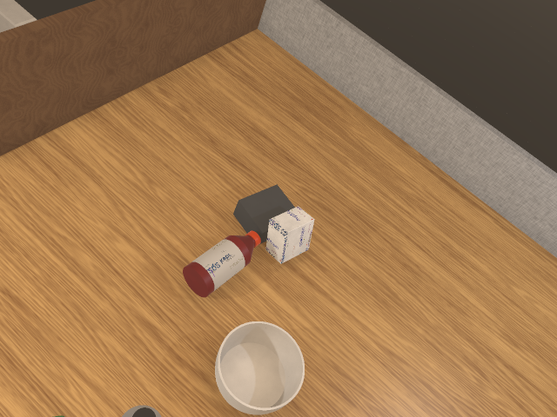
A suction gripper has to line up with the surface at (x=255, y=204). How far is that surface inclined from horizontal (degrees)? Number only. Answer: 0
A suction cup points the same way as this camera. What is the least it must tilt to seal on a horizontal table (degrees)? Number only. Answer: 40
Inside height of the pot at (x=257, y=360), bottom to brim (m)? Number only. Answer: 0.060
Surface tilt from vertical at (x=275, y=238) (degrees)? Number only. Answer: 0
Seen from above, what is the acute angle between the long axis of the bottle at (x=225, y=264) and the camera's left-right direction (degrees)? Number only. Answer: 47
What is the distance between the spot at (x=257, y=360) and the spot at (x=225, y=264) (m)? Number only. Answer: 0.171
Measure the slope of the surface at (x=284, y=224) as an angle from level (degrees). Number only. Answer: 18
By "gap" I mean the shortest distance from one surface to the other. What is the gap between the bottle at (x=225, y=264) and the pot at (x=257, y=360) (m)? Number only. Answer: 0.081
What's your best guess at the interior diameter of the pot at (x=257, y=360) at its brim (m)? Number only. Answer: 0.135
